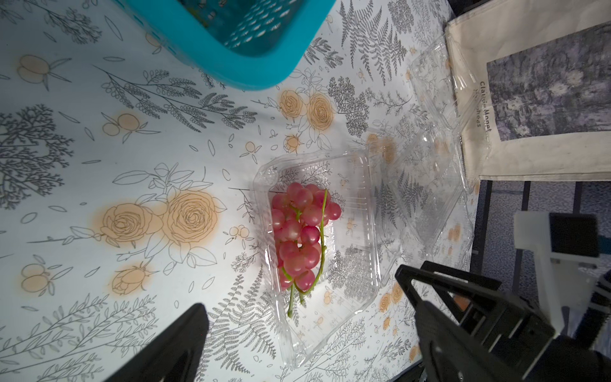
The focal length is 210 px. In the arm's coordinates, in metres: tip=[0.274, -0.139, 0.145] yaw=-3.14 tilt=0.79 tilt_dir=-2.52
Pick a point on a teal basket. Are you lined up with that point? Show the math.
Teal basket: pixel (264, 27)
Where the gripper would land if lowered vertically: (219, 244)
Error right in the image ≈ 0.006 m
Error up in the image ≈ 0.142 m
Image right, in the arm's axes = (cos(yaw), sin(yaw)) = (cos(-3.14), sin(-3.14)) = (-1.000, -0.002)
Image up, in the arm's axes = (-sin(yaw), cos(yaw)) = (0.002, -1.000)
Move = error right × image right + error up × image up = 0.006 × (-1.000, -0.002) + 0.142 × (0.002, -1.000) = (-0.006, -0.142) m
Target = tip + move = (0.274, -0.139) + (-0.006, -0.142) = (0.268, -0.281) m
Distance to move = √((-0.006)² + (-0.142)²) = 0.142 m
Lined up (within 0.02 m)? 0.142 ≥ 0.02, so no
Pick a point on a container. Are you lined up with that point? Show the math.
Container: pixel (344, 291)
Where the gripper would land if lowered vertically: (219, 244)
Error right in the image ≈ 0.168 m
Error up in the image ≈ -0.091 m
Image right, in the arm's axes = (cos(yaw), sin(yaw)) = (cos(-3.14), sin(-3.14)) = (-1.000, -0.002)
Image up, in the arm's axes = (-sin(yaw), cos(yaw)) = (0.002, -1.000)
Move = error right × image right + error up × image up = 0.168 × (-1.000, -0.002) + (-0.091) × (0.002, -1.000) = (-0.168, 0.091) m
Target = tip + move = (0.274, -0.139) + (-0.168, 0.091) = (0.106, -0.048) m
Distance to move = √((-0.168)² + 0.091²) = 0.191 m
Lined up (within 0.02 m)? 0.191 ≥ 0.02, so no
